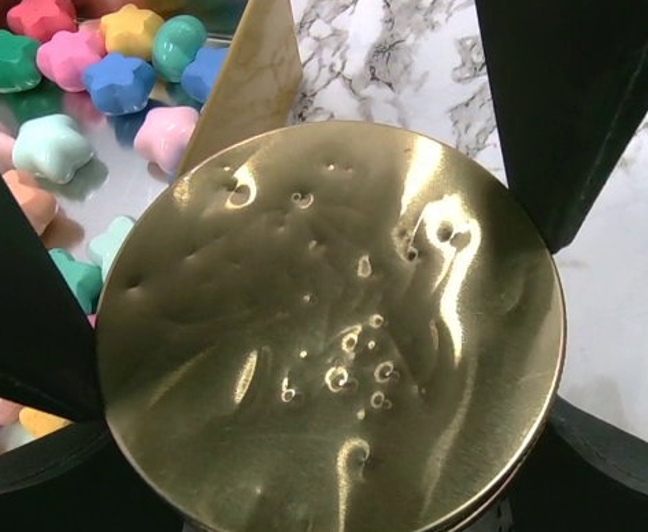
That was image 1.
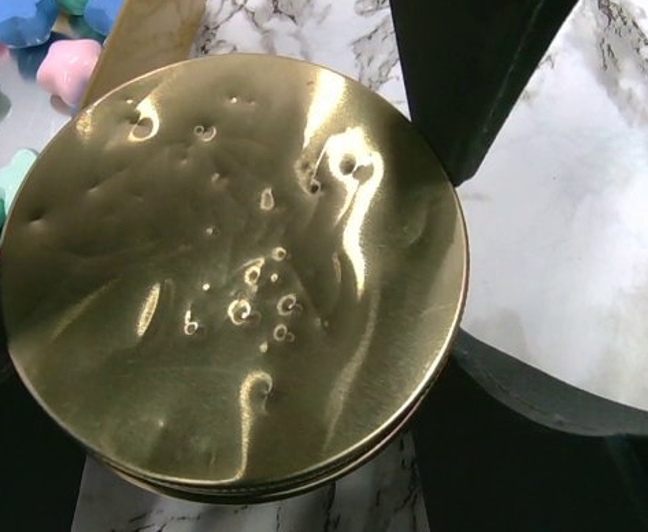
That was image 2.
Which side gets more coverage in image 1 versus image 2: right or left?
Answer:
Left.
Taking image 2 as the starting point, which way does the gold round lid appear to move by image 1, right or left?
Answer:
Right.
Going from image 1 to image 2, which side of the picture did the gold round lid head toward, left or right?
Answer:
Left.
